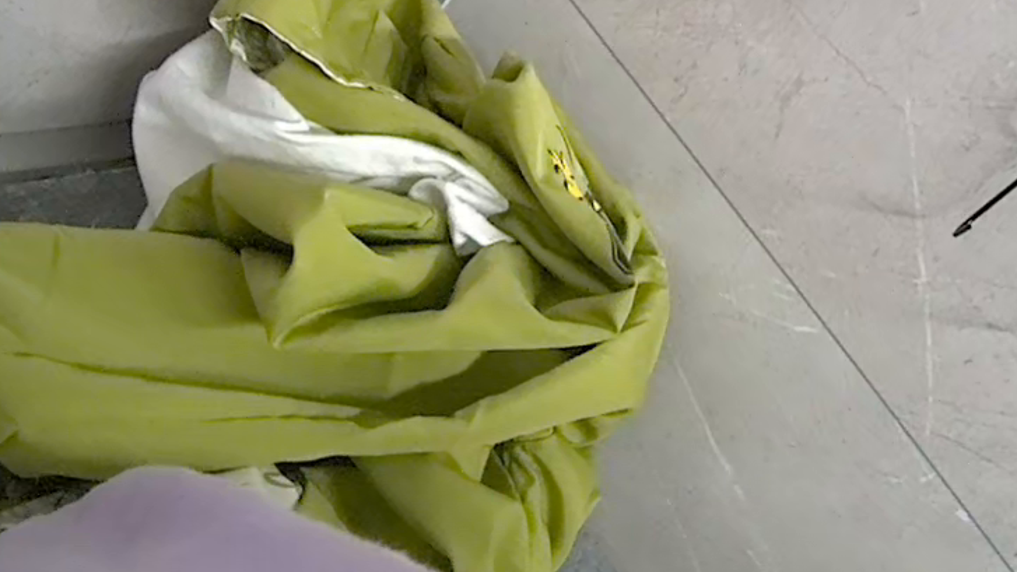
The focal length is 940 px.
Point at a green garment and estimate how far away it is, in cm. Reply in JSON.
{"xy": [290, 329], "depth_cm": 36.2}
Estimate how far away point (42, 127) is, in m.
0.489
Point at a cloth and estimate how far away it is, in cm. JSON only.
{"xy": [214, 113], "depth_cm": 42.7}
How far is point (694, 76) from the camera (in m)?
0.571
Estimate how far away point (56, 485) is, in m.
0.354
